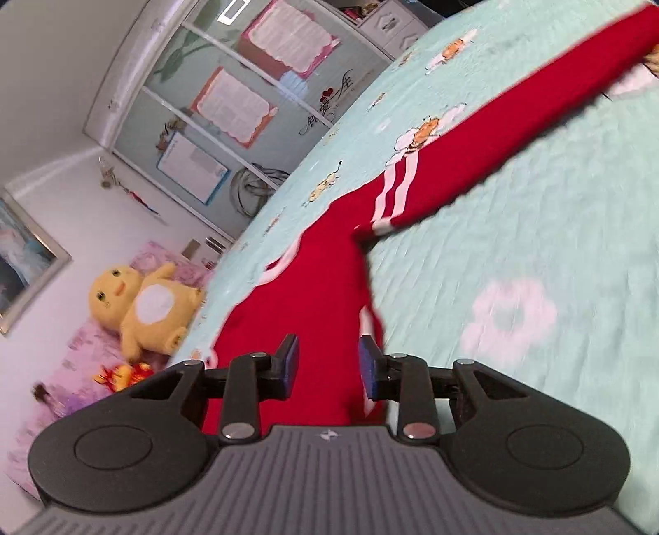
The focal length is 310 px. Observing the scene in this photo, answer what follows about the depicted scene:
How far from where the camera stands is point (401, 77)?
778mm

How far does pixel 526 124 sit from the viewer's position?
0.187 m

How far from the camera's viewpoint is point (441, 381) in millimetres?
87

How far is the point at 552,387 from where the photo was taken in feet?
0.310

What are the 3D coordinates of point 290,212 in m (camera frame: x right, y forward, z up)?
(-0.113, 0.838, 0.159)

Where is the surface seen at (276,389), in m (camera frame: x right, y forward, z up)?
(-0.018, 0.093, -0.039)

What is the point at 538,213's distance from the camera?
15.1cm

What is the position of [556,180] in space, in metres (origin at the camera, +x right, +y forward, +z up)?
(0.140, 0.148, 0.056)

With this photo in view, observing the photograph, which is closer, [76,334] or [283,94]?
[76,334]

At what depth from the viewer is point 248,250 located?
107.5 centimetres

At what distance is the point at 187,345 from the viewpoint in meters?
1.073

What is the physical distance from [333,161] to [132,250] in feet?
6.017

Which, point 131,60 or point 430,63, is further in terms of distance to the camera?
point 131,60

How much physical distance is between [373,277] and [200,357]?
0.627 meters

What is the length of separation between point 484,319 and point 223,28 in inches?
101.06

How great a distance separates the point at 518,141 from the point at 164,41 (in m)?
2.730

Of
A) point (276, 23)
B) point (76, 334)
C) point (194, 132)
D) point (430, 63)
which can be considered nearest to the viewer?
point (430, 63)

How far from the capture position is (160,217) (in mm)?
2294

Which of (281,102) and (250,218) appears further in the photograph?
(250,218)

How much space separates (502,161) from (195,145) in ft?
8.506

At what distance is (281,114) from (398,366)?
241.1 cm

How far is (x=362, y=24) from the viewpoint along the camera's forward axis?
1.672m

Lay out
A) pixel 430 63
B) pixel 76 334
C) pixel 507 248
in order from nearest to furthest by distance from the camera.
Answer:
pixel 507 248 < pixel 430 63 < pixel 76 334
